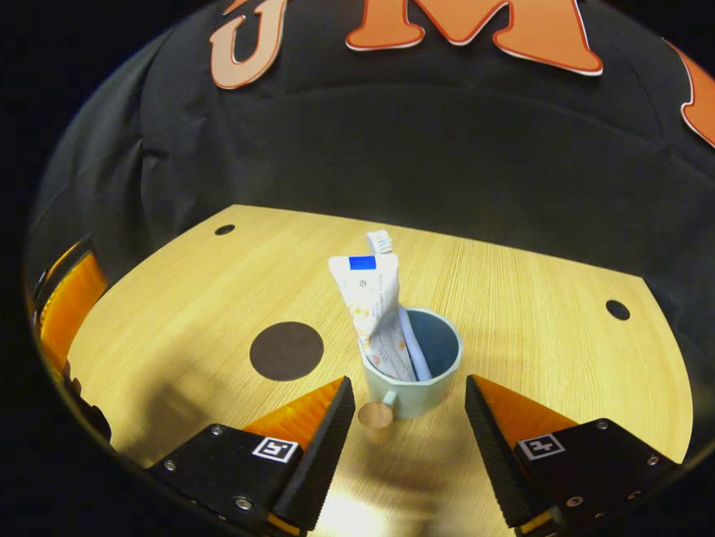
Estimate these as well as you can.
Between the counter at x=532, y=296 and the toothbrush at x=380, y=242, what's closest to the camera?
Answer: Pretty sure it's the toothbrush.
Let me know the depth of the coaster at x=286, y=350. Report lengths in mm.
Answer: It's 305 millimetres away.
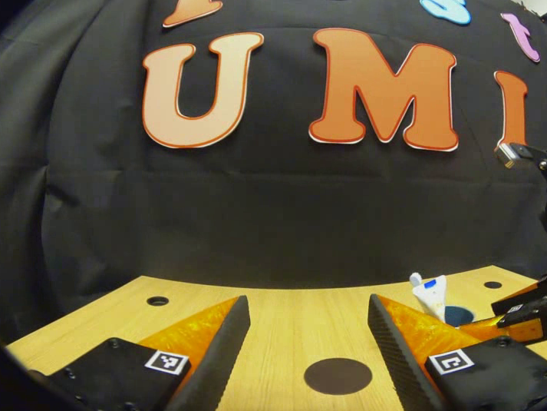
Between the coaster at x=338, y=376 and the counter at x=277, y=313, what's closest to the camera?
Answer: Pretty sure it's the coaster.
Let me know the depth of point x=388, y=48. Report lengths in mm.
Answer: It's 454 millimetres away.
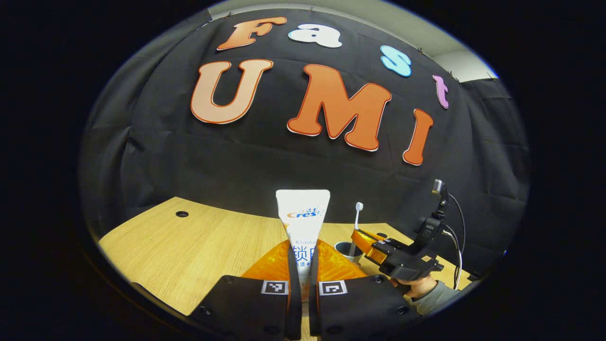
Between the wooden desktop at x=189, y=251 and point x=418, y=110, what's closest to the camera?
Answer: Pretty sure it's the wooden desktop at x=189, y=251.
Let me know the depth of point x=273, y=171. Report lengths in mm.
Answer: It's 574 millimetres away.
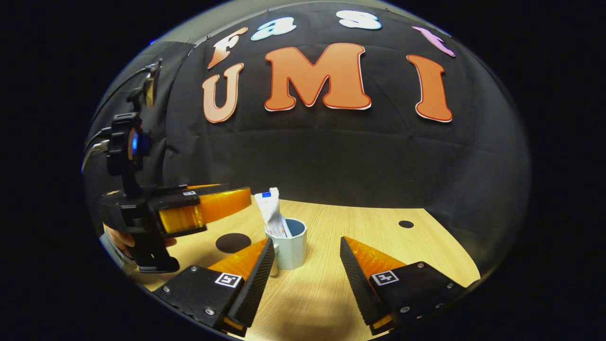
Between the cup at x=290, y=246 and the dark coaster at x=232, y=242, what's closest to the camera?
Answer: Pretty sure it's the cup.
Let me know the depth of point x=259, y=161. Report lengths in mm.
Answer: It's 610 millimetres away.
